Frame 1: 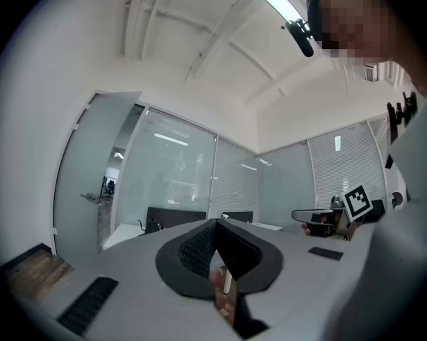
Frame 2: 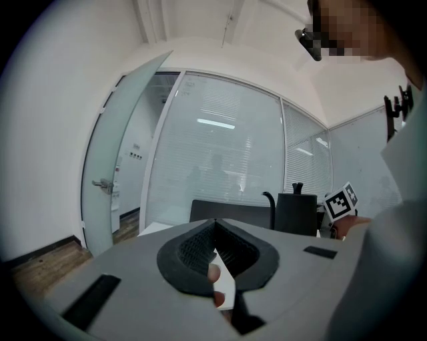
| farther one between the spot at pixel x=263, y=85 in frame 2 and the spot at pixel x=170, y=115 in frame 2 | spot at pixel x=263, y=85 in frame 2 |
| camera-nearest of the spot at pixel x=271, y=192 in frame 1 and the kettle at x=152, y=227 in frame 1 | kettle at x=152, y=227 in frame 1 |
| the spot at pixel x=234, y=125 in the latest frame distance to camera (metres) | 0.89 |
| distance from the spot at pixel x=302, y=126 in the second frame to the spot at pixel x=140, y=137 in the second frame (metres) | 3.11 |
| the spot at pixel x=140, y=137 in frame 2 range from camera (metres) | 2.01 |
